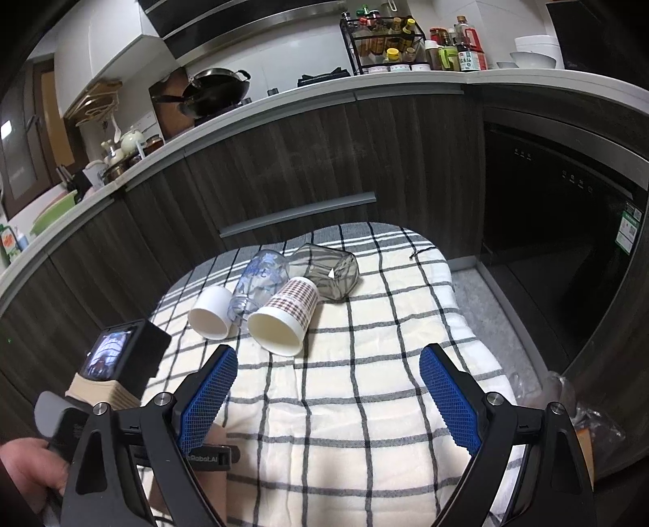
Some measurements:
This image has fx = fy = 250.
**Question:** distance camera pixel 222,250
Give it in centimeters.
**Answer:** 93.8 cm

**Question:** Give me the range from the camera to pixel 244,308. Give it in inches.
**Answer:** 12.9 in

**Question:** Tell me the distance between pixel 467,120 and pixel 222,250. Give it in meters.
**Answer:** 1.025 m

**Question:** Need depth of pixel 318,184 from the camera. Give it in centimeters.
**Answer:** 78.1 cm

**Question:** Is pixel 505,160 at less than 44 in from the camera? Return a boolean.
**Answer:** true

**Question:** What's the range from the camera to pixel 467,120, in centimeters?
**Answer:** 60.2 cm

